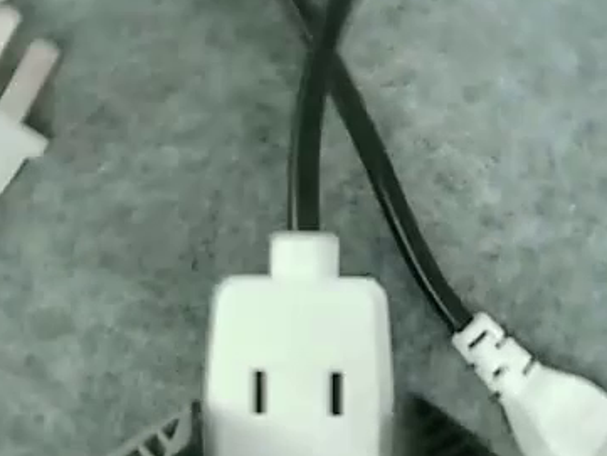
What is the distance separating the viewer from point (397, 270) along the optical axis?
154 mm

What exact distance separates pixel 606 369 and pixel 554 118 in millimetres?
54

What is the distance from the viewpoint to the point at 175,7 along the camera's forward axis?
152mm

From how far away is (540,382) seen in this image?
147 mm

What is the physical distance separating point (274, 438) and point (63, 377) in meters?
0.047

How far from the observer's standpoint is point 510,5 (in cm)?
16.6

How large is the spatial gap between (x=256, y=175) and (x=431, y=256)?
39mm

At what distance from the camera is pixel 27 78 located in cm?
14.1

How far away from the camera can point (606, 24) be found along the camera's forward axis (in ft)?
0.557

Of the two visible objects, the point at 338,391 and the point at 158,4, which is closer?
the point at 338,391

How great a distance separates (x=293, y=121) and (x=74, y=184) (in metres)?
0.044

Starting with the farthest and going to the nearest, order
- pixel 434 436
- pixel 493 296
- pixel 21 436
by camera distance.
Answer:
pixel 493 296 > pixel 21 436 > pixel 434 436

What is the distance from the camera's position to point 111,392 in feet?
0.460

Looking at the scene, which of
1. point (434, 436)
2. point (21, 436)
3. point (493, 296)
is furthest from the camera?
point (493, 296)

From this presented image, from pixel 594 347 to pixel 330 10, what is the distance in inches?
3.48

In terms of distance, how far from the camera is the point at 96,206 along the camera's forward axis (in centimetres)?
14.4

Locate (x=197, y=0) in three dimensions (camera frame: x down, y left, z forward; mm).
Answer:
(-44, 21, 153)

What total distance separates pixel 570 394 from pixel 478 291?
0.027 m

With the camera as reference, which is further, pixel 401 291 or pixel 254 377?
pixel 401 291

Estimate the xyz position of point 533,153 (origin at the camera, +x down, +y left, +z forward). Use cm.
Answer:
(-1.5, -4.8, 16.3)

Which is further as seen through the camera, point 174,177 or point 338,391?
point 174,177

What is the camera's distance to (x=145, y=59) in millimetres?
149

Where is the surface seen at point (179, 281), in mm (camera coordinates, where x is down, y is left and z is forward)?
(10, 24, 145)
